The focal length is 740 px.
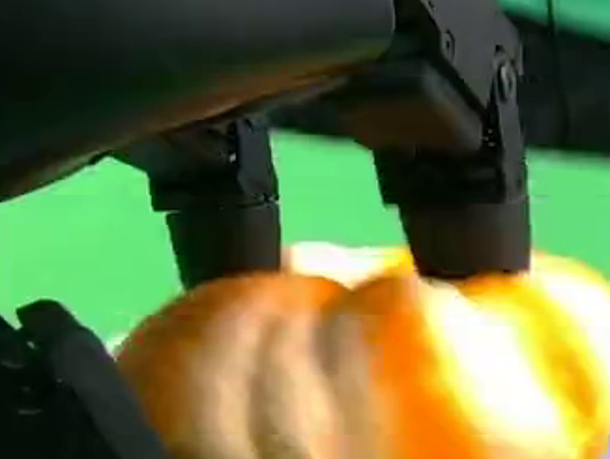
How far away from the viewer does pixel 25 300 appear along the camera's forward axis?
30.6 centimetres

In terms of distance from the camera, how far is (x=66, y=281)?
32.0 cm

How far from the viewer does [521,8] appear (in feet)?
2.548

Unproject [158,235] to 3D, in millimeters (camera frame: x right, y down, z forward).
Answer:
(-69, 3, 365)

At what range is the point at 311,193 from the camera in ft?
1.384

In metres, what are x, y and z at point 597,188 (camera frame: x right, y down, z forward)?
(0.195, -0.028, 0.472)

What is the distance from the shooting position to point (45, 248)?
34.4 cm

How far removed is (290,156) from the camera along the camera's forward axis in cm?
47.2

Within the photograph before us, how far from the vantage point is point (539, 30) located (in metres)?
0.792

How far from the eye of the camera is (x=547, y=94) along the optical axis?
2.713ft

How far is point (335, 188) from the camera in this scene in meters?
0.433
